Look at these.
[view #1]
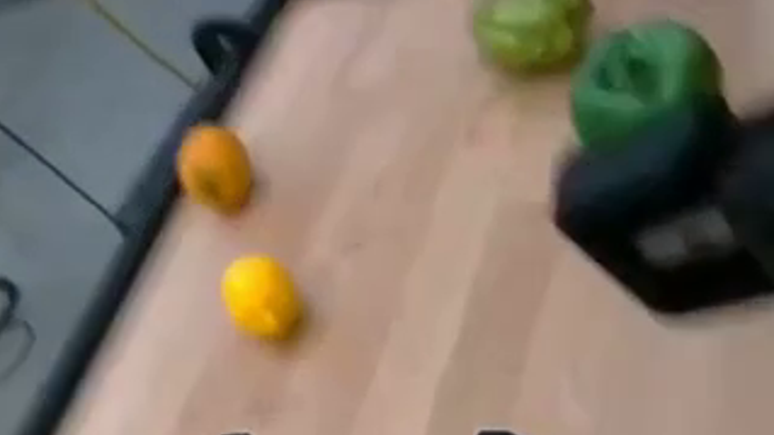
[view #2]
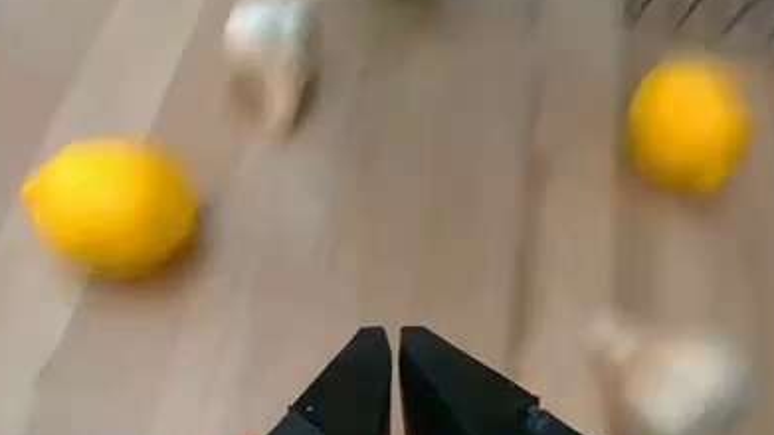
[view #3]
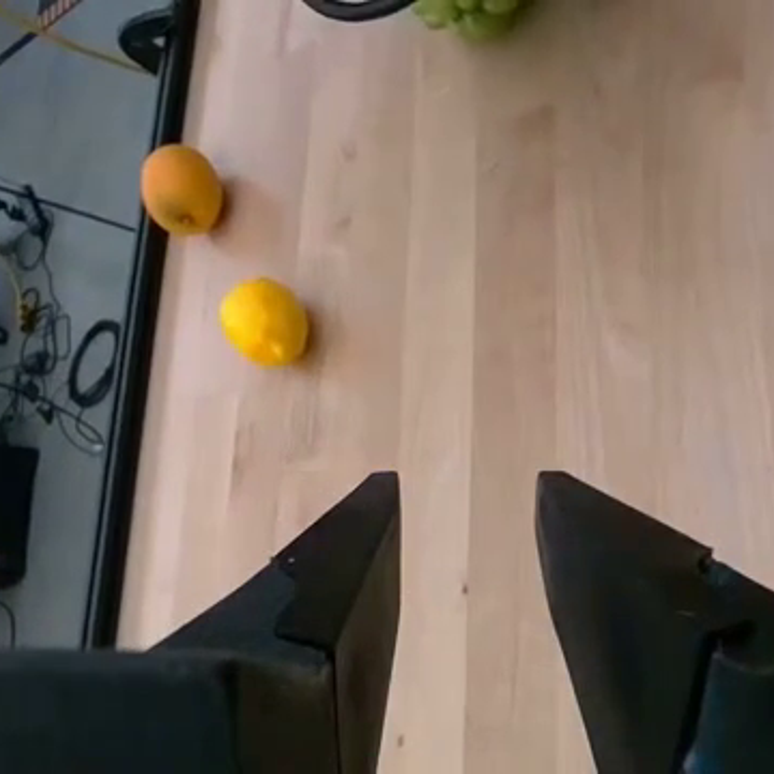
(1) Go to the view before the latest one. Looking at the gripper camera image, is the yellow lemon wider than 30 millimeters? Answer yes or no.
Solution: Yes.
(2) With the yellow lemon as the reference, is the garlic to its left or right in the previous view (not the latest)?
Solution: right
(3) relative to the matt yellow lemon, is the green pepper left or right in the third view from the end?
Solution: right
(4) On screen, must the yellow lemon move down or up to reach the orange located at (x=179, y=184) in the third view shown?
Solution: up
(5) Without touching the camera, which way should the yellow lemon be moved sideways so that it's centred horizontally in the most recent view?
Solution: right
